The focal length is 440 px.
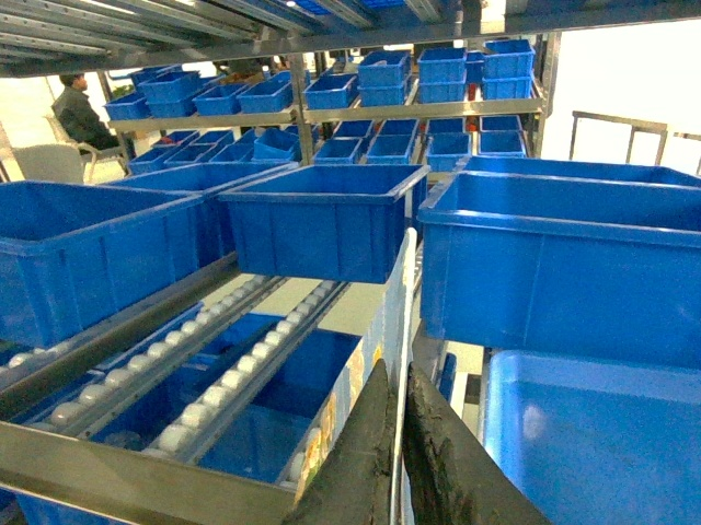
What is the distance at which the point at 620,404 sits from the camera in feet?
1.508

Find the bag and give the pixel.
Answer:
[371, 346]

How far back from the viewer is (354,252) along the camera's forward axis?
778 mm

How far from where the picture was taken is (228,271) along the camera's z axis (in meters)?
0.867

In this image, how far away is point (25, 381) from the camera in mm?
528

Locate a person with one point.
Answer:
(82, 108)

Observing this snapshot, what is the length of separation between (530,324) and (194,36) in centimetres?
98.7

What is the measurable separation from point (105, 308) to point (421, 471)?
27.75 inches

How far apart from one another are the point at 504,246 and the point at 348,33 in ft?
2.337

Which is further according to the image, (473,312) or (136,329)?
(136,329)

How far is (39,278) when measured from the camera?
0.569m

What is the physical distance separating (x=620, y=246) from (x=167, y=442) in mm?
500

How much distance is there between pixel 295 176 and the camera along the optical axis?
108.5 cm

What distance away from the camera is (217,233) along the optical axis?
0.872m

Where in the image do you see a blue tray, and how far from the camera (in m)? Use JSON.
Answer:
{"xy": [592, 436], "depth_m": 0.420}

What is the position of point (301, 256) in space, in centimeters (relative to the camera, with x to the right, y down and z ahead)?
(-10.9, -2.9, 80.5)

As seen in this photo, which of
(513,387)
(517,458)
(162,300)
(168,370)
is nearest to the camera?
(517,458)

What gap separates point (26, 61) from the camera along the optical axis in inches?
50.24

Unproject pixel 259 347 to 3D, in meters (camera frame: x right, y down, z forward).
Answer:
(-0.148, 0.109, 0.635)

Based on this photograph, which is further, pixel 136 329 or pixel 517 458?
pixel 136 329
